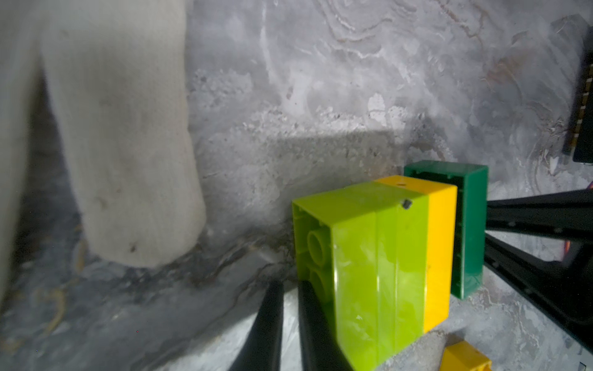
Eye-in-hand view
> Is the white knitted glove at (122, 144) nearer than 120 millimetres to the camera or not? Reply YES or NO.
YES
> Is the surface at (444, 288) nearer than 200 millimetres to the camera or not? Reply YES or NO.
YES
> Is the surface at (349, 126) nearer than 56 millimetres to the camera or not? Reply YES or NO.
NO
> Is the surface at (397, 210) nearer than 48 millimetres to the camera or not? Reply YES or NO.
NO
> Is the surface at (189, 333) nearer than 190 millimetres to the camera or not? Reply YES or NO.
YES
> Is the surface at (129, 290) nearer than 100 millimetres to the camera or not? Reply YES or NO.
YES
